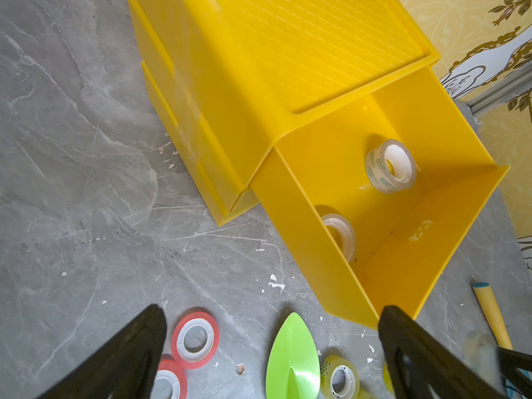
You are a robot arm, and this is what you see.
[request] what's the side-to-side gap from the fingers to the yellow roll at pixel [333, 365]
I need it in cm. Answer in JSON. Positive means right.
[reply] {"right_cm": 8.2}
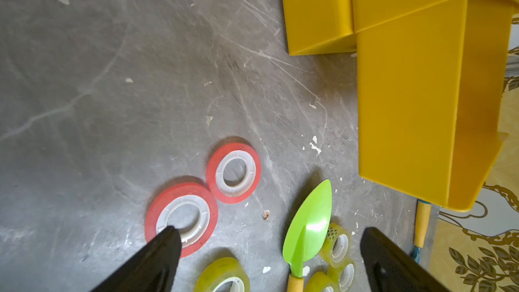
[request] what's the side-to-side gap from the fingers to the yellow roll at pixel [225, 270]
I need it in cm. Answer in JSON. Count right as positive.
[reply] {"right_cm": -3.8}
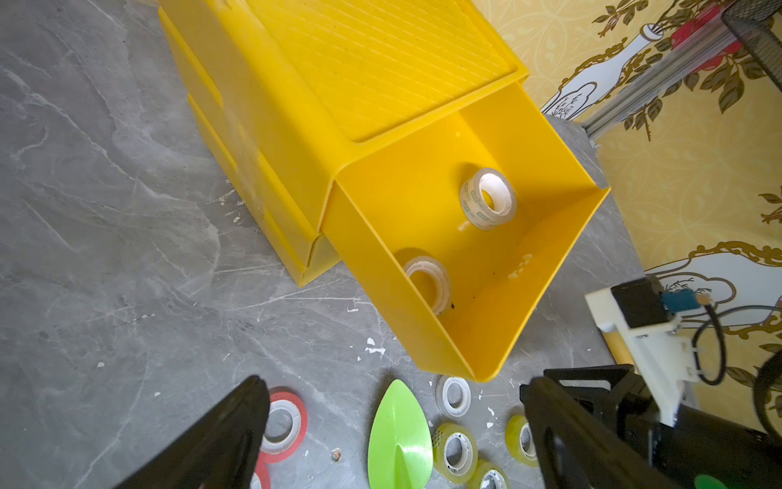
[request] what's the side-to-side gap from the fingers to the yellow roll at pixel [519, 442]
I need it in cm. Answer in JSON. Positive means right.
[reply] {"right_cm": 15.0}
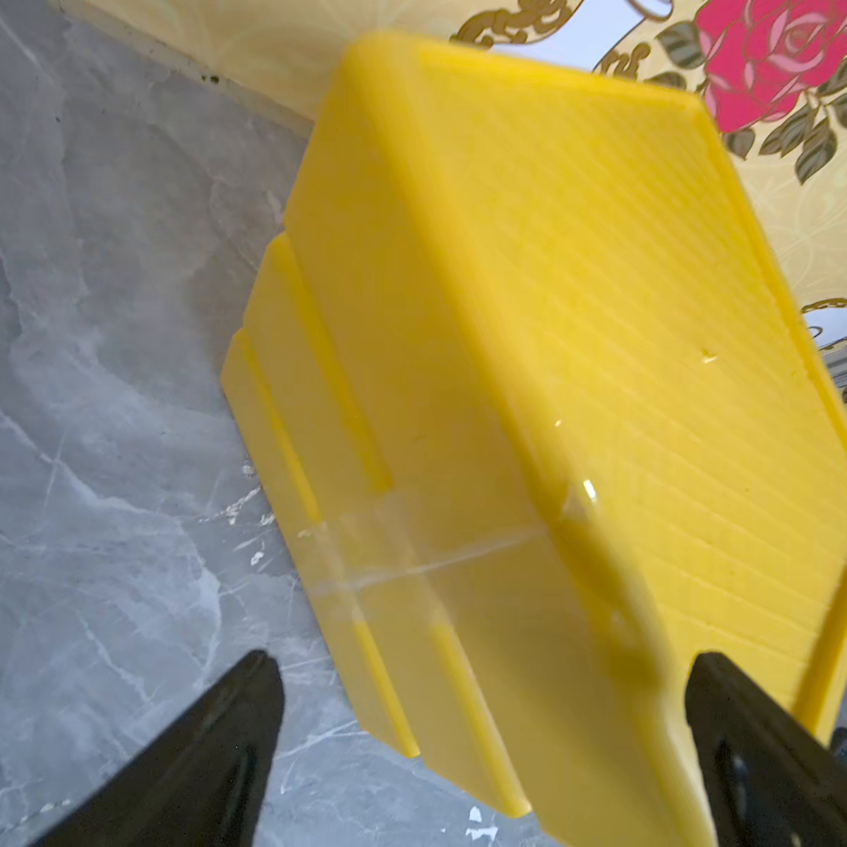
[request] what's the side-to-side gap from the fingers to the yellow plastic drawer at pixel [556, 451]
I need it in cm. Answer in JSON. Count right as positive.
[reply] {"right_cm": 1.7}
